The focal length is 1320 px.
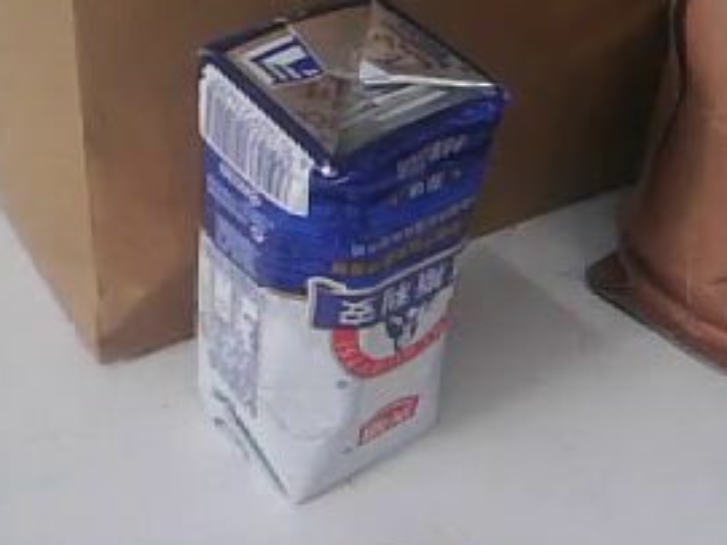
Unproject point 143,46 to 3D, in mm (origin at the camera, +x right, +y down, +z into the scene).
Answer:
(-44, -46, 271)

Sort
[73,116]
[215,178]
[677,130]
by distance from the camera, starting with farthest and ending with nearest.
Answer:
[677,130] → [73,116] → [215,178]

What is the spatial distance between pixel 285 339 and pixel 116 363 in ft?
0.267

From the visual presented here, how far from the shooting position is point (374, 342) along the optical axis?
27.2cm

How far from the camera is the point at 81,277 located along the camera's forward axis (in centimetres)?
31.8

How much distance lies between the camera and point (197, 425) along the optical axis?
319 mm

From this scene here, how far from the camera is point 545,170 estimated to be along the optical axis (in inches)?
14.54

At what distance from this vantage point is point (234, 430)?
306 mm

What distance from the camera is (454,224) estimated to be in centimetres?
26.5

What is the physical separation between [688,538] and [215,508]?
0.108 metres

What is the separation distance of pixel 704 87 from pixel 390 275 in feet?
0.317

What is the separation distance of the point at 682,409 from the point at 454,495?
0.066 meters

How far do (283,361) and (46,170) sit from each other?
8.4cm

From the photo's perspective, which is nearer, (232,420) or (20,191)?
(232,420)

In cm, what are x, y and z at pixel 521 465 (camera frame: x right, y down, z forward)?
(3.8, 4.6, 31.3)

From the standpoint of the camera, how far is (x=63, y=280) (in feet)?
1.098

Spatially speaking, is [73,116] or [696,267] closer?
[73,116]

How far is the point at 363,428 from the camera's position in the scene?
29.3 cm

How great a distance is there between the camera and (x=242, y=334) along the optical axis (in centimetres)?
27.7

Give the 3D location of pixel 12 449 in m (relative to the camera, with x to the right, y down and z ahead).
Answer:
(-0.082, 0.041, 0.310)

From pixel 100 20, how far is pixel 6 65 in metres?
0.060

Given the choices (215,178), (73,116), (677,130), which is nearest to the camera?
(215,178)

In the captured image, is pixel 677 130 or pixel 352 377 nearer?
pixel 352 377
